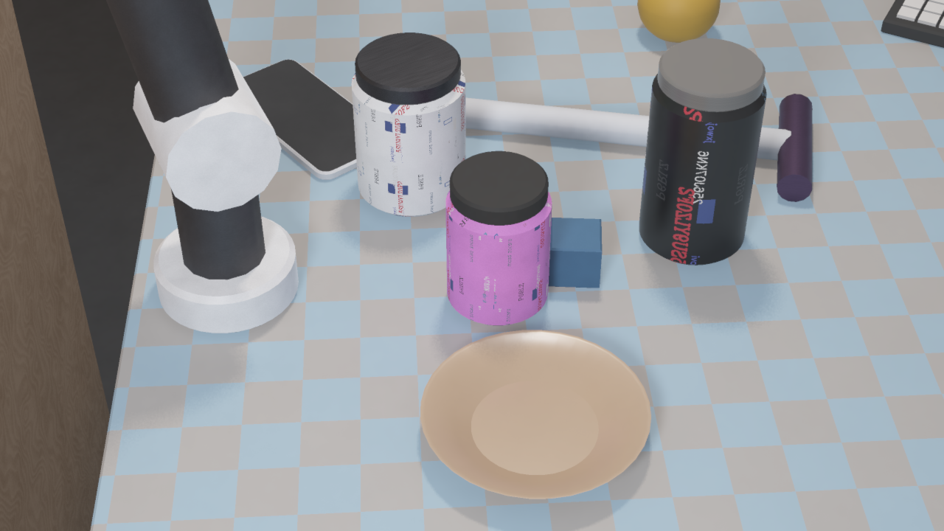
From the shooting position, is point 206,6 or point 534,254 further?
point 534,254

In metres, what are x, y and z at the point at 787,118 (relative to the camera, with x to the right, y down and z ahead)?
(0.254, -0.119, 1.190)

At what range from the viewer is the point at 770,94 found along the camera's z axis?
1.257m

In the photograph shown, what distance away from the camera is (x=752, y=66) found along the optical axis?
39.90 inches

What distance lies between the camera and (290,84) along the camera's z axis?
1.254 meters

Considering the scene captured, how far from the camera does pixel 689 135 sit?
3.312 feet

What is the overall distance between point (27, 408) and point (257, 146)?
2.260 ft

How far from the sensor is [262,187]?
3.194 ft

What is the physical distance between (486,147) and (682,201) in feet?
0.697

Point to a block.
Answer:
(575,252)

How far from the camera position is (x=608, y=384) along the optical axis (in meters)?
0.980

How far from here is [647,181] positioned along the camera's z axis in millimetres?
1068

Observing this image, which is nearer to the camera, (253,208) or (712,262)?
(253,208)

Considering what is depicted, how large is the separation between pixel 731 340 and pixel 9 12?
0.869 metres

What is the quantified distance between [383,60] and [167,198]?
0.691ft

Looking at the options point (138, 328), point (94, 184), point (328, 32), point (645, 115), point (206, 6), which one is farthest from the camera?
point (94, 184)

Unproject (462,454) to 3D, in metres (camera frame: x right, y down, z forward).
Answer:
(-0.006, 0.120, 0.935)

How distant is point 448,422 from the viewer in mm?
956
